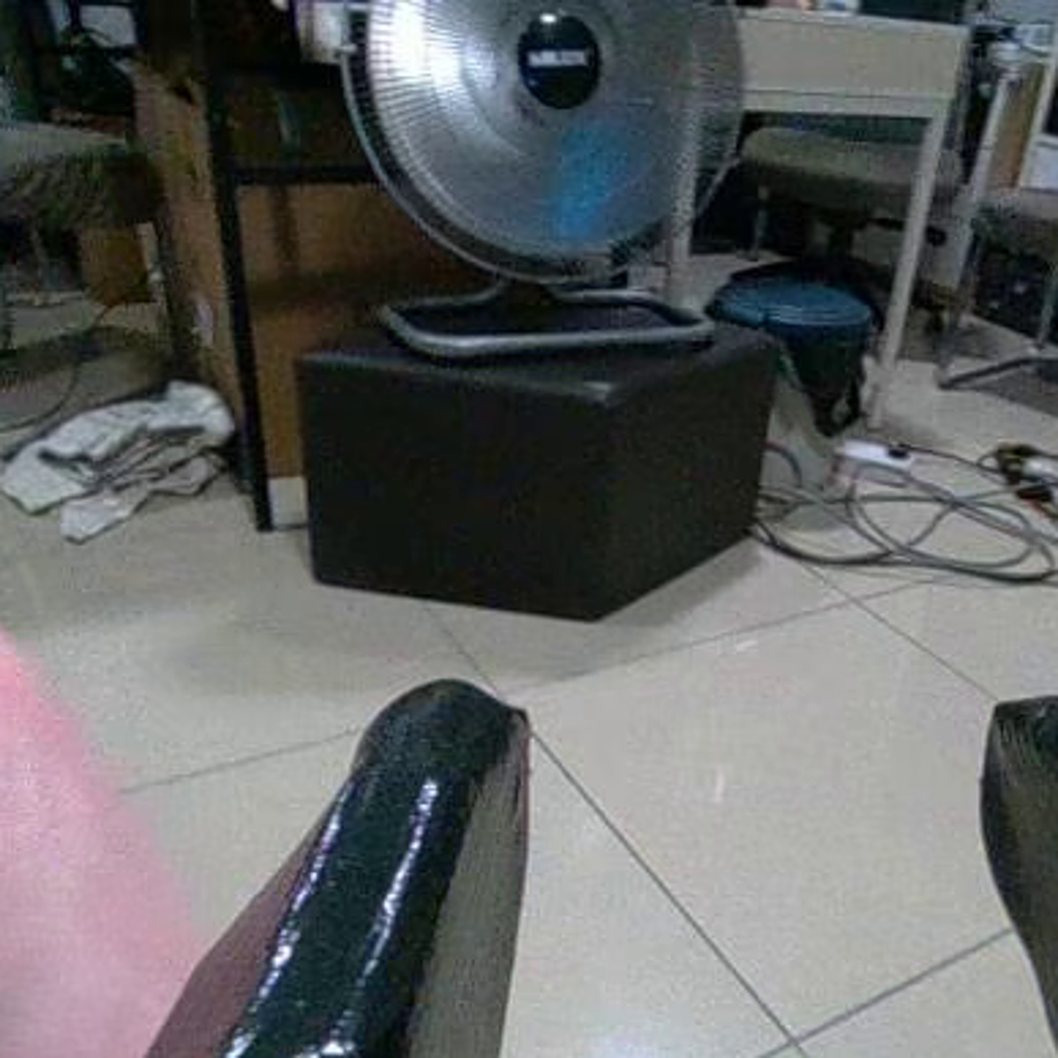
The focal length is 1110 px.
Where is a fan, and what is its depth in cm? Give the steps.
Position in the image: (541, 124)
Endpoints: (380, 178), (721, 178)
Size in the image = 721 - 380 = 341 px
Actual size ≈ 37.6 cm
Distance from the camera = focal length · actual size / size in the image = 1110 · 37.6 / 341 = 122.4 cm
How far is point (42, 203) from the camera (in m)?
1.492
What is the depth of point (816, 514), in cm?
159.1
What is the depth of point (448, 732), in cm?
8.4
